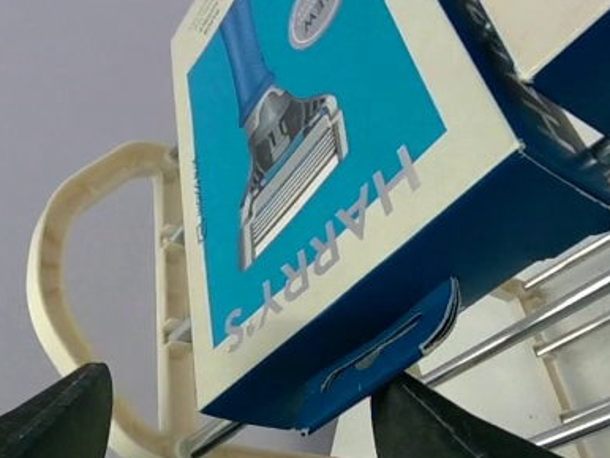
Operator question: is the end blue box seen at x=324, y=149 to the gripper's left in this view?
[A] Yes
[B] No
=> B
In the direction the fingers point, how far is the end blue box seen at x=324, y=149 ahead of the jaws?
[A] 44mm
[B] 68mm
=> A
